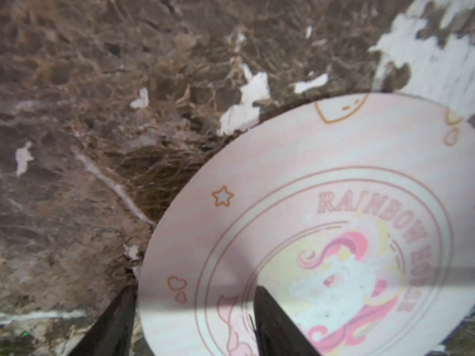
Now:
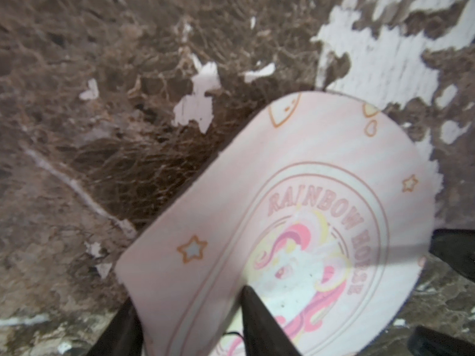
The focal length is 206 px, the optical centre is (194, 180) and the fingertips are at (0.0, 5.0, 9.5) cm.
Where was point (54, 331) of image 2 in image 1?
[88, 326]
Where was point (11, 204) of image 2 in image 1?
[59, 204]
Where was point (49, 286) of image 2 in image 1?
[88, 284]
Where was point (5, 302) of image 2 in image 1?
[47, 296]
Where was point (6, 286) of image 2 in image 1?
[49, 281]
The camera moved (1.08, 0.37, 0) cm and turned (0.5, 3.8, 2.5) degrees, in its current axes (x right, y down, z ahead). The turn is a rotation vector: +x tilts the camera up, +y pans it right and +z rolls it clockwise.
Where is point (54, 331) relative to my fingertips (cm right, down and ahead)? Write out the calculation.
In image 1: (88, 326)
Lens distortion: small
With the camera's turn undone = (88, 326) rotated by (-0.5, -3.8, -2.5) degrees = (76, 339)
Shift in x = 76 - 54 = 22 px
Pixels from centre = 76 - 194 = -118 px
Depth = (focal length * move right - pixels from centre * move ahead) / shift = (206 * 1.08 - (-118) * 0) / 22 = (222.48 - 0) / 22 = 222.48 / 22 = 10.1 cm
Right of the camera ≈ -6.9 cm
Down from the camera ≈ 7.0 cm
Offset = (right, down, depth) - fingertips = (-6.9, 7.0, 10.1) - (0.0, 5.0, 9.5) = (-6.9, 2.0, 0.6) cm
Is that point where the fingertips would close? no
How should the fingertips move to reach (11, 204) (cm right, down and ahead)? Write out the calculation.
In image 1: (59, 204)
Lens distortion: small
With the camera's turn undone = (59, 204) rotated by (-0.5, -3.8, -2.5) degrees = (40, 213)
Shift in x = 40 - 11 = 29 px
Pixels from centre = 40 - 194 = -154 px
Depth = (focal length * move right - pixels from centre * move ahead) / shift = (206 * 1.08 - (-154) * 0) / 29 = (222.48 - 0) / 29 = 222.48 / 29 = 7.7 cm
Right of the camera = (x - centre x) * depth / focal length = (11 - 194) * 7.7 / 206 = -6.8 cm
Down from the camera = (y - centre y) * depth / focal length = (204 - 180) * 7.7 / 206 = 0.9 cm
Offset = (right, down, depth) - fingertips = (-6.8, 0.9, 7.7) - (0.0, 5.0, 9.5) = (-6.8, -4.1, -1.8) cm
Is that point where the fingertips would close? no
